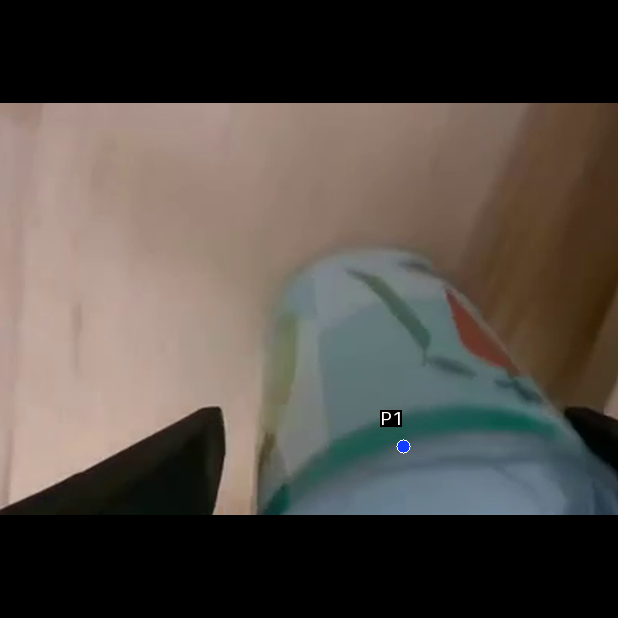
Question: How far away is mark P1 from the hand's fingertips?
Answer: 1.3 inches

